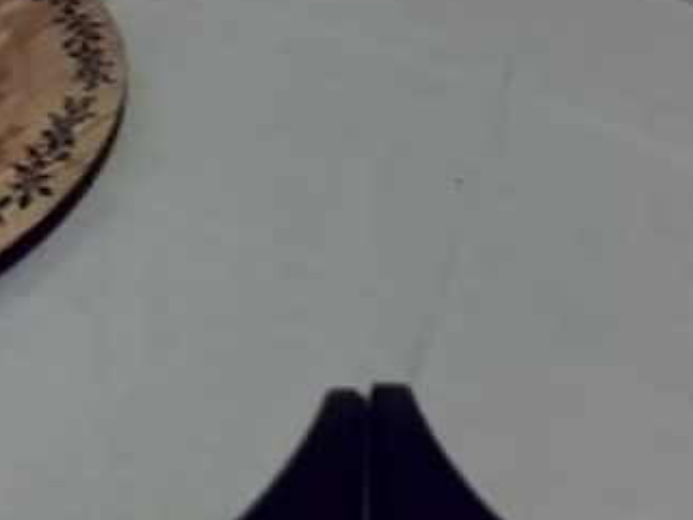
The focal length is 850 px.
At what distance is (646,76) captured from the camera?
0.498m

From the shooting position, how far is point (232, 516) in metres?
0.269

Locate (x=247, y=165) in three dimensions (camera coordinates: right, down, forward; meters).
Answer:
(-0.045, -0.042, 0.379)

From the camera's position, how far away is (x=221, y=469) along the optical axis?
279 mm

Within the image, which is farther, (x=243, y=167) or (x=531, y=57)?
(x=531, y=57)

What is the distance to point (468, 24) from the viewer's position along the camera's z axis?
496mm

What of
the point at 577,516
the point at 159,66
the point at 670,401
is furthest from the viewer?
the point at 159,66

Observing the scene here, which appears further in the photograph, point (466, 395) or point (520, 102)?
point (520, 102)

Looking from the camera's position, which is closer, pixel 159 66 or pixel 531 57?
pixel 159 66

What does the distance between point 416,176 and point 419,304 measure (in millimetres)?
76

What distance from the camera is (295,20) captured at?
465 mm

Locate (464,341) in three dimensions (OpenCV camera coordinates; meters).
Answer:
(0.047, 0.033, 0.338)

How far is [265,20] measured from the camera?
1.509ft

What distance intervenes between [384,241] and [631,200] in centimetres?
14.1

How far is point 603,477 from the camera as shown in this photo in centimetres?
30.6

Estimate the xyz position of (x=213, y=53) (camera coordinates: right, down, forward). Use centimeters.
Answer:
(-7.1, -10.9, 43.3)

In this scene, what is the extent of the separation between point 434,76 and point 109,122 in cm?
18.2

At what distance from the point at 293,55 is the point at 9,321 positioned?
22.0 centimetres

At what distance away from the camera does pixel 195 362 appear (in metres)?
0.306

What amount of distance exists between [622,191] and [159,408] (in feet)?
0.852

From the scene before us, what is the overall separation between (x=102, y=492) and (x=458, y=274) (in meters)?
0.176

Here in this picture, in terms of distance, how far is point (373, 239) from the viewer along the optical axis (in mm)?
365

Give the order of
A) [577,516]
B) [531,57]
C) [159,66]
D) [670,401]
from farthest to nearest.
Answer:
[531,57], [159,66], [670,401], [577,516]
